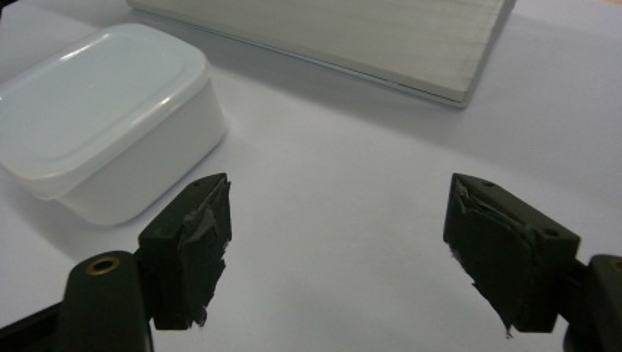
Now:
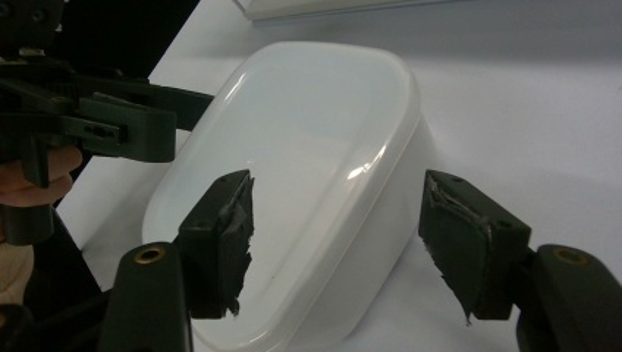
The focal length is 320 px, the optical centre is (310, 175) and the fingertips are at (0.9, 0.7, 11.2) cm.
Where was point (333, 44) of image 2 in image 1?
[172, 36]
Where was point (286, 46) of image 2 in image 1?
[144, 28]
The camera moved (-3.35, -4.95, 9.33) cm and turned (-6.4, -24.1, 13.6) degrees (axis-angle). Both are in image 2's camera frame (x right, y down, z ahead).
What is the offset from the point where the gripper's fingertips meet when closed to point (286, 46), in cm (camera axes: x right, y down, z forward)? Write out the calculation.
Match in image 1: (144, 28)
Lens distortion: small, but there's too little parallax to triangulate reliably
Depth by eye ≈ 15.7 cm
Right of the camera = (x - centre x) × depth / focal length = (286 - 310) × 15.7 / 320 = -1.2 cm
Down from the camera = (y - centre y) × depth / focal length = (46 - 175) × 15.7 / 320 = -6.3 cm
Offset = (right, down, depth) - fingertips = (-1.2, -6.3, 15.7) - (0.9, 0.7, 11.2) = (-2.1, -7.0, 4.5) cm
Between the fingers? no
